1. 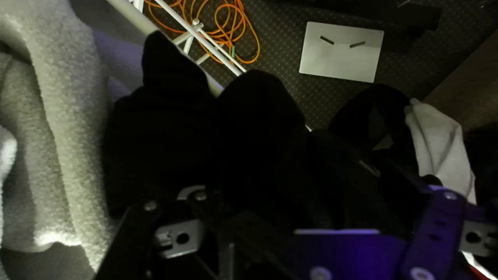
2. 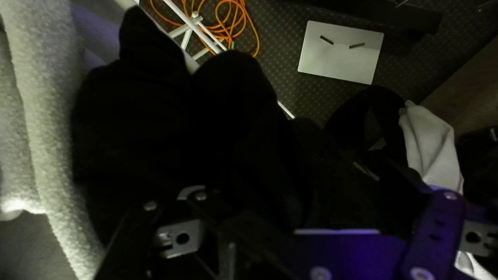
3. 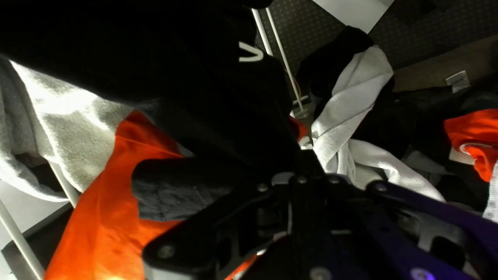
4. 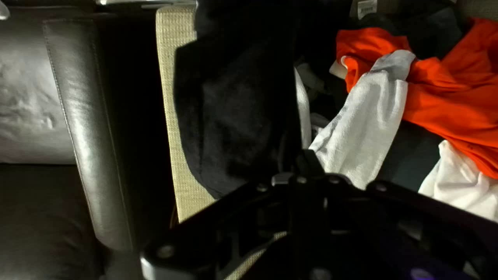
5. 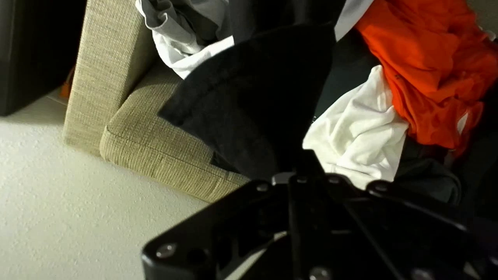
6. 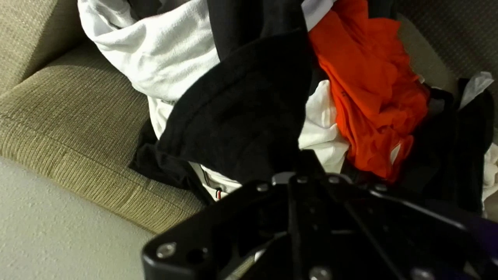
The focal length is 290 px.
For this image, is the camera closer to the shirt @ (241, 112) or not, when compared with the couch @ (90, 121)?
yes
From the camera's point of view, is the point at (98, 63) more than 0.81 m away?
no
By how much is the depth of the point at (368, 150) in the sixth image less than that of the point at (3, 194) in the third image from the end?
0.390 m
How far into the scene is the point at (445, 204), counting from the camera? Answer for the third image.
0.110 m
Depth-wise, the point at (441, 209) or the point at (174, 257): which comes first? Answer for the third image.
the point at (174, 257)
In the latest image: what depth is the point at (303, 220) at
0.093 m
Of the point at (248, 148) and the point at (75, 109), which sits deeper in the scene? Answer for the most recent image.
the point at (75, 109)
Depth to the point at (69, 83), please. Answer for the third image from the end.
0.602 m
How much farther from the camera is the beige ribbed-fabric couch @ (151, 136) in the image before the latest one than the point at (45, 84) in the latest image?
0.096 m
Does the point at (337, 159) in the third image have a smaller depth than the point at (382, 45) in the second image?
yes
